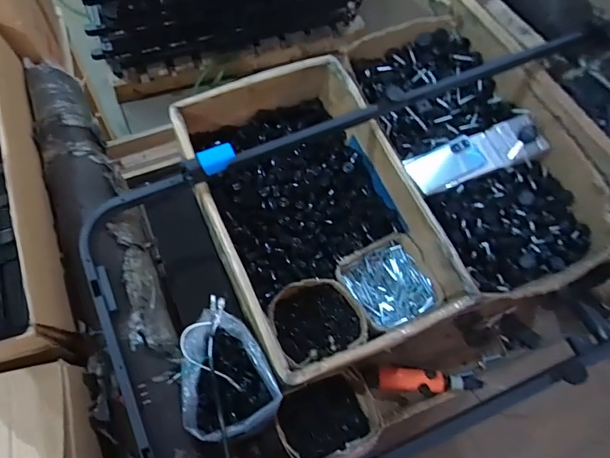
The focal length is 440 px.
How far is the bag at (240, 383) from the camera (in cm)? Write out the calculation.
Edge pixels: (213, 295), (213, 442)
Real size ≈ 21.6 cm
Apparent size = 442 - 295 = 147 px
Distance = focal length × real size / apparent size = 440 × 21.6 / 147 = 64.7 cm
